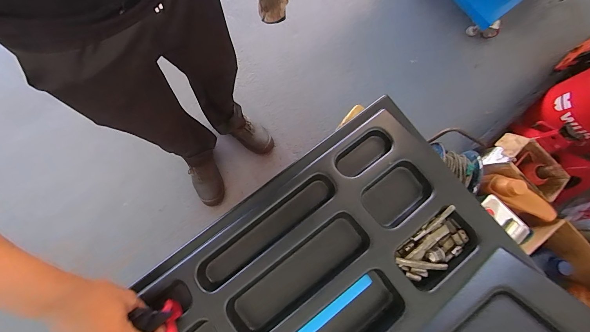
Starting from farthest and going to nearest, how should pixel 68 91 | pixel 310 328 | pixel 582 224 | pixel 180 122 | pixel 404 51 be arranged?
pixel 404 51 → pixel 582 224 → pixel 180 122 → pixel 68 91 → pixel 310 328

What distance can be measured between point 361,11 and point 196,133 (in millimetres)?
1038

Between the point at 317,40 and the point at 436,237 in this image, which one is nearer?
the point at 436,237

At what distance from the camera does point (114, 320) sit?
1.140 ft

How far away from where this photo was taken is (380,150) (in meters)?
0.47

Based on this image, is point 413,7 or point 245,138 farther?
point 413,7

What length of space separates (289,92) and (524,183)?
964 millimetres

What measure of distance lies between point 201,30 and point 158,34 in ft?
0.39

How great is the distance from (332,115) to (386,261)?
983mm

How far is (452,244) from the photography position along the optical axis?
0.43 metres

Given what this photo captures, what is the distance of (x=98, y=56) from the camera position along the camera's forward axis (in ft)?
1.47

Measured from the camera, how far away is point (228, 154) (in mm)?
1206

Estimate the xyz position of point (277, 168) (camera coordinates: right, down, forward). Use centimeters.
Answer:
(-7.3, 1.3, 121.6)

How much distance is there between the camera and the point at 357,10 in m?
1.41

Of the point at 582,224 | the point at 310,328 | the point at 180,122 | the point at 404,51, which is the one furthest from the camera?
the point at 404,51

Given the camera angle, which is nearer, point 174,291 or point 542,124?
point 174,291

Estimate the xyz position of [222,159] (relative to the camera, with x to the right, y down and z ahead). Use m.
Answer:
(-0.309, -0.026, 1.203)

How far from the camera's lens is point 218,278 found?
0.44m

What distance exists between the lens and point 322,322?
41.5cm

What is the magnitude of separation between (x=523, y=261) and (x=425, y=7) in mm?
1432

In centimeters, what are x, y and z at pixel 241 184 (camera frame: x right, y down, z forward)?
(-22.8, 7.9, 120.7)

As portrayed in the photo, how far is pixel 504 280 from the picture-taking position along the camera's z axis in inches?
14.90

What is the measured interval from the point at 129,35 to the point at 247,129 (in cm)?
71.0
